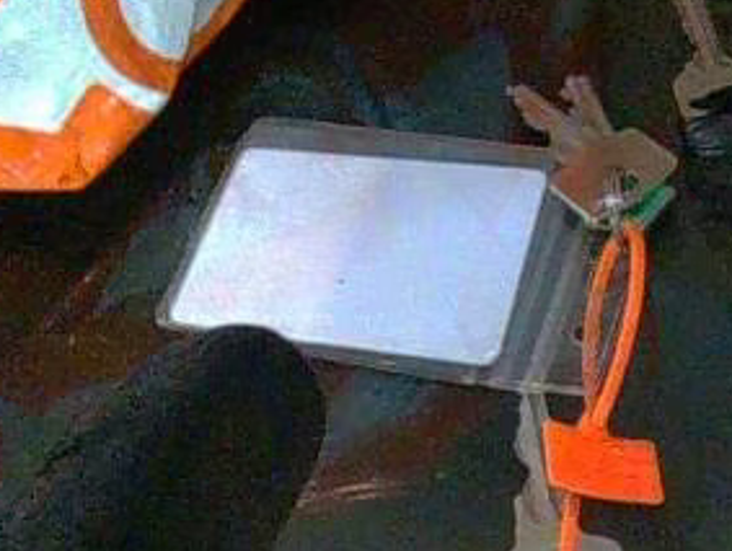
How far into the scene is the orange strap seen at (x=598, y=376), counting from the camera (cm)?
~21 cm.
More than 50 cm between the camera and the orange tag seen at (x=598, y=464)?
No.
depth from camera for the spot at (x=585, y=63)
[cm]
~26 cm.
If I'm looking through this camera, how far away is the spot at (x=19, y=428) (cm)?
~27 cm.
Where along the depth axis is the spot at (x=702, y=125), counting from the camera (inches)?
~9 in.
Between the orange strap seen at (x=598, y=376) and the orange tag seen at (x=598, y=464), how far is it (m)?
~0.02 m.
